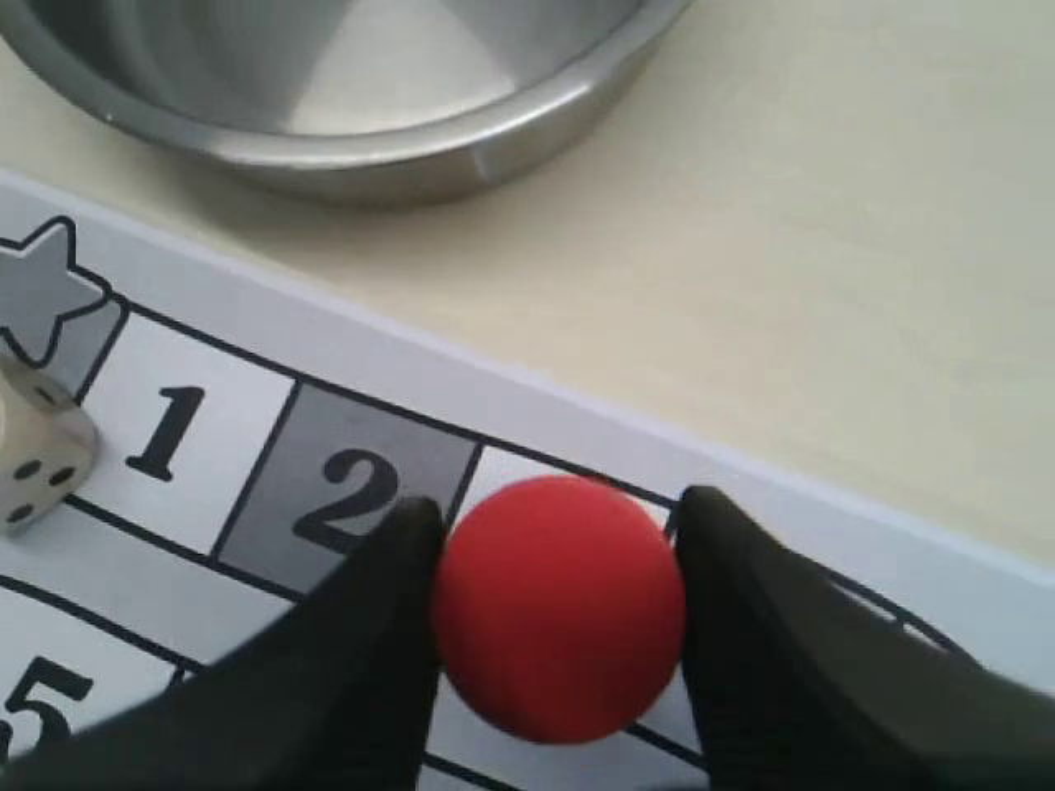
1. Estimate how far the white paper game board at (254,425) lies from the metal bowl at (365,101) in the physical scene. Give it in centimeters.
8.8
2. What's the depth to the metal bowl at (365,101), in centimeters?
21.1
